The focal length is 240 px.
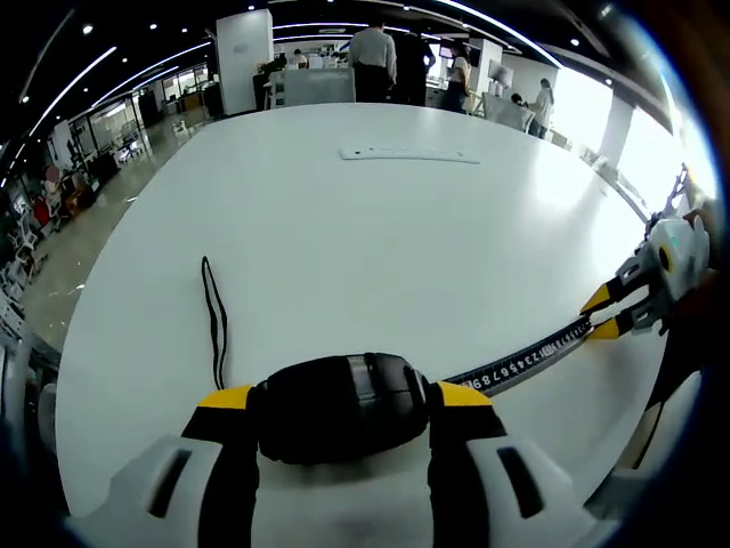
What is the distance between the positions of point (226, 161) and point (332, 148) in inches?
8.72

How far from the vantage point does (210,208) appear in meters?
0.289

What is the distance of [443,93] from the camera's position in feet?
6.983

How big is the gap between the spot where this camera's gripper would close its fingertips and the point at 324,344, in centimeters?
6.9

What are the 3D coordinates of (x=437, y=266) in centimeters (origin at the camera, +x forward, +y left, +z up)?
(23.4, -8.2, 0.9)

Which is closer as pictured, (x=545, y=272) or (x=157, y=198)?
(x=545, y=272)

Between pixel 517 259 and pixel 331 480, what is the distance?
0.297 meters

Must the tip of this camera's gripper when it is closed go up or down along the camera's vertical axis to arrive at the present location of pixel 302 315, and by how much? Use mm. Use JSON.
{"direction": "up", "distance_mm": 25}

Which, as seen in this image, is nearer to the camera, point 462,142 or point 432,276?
point 432,276

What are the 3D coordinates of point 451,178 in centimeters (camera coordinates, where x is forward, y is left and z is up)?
(36.6, -16.3, 16.7)

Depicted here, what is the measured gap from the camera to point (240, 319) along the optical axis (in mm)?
187

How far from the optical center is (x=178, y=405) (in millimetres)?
131

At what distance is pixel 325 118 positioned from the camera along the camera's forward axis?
0.594 m

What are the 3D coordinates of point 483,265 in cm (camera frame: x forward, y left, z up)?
(23.8, -14.0, 1.1)

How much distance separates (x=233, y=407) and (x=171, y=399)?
0.127m

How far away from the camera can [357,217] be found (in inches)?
10.94

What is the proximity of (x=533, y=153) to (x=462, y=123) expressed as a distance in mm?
300

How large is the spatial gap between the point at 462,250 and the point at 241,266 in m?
0.240

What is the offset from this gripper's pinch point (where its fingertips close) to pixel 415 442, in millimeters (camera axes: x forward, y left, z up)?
(16, -37, -56)

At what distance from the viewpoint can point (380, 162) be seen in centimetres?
38.3

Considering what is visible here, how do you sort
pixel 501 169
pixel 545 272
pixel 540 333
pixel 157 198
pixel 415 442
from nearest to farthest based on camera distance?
pixel 415 442 < pixel 540 333 < pixel 545 272 < pixel 157 198 < pixel 501 169

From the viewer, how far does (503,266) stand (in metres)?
0.239

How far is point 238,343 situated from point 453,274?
8.25 inches

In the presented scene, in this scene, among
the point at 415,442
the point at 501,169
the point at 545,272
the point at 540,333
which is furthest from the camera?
the point at 501,169

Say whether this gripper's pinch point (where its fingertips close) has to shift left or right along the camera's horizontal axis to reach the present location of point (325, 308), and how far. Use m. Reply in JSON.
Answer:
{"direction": "left", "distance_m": 0.030}

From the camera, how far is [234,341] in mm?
173

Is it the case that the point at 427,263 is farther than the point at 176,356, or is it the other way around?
the point at 427,263
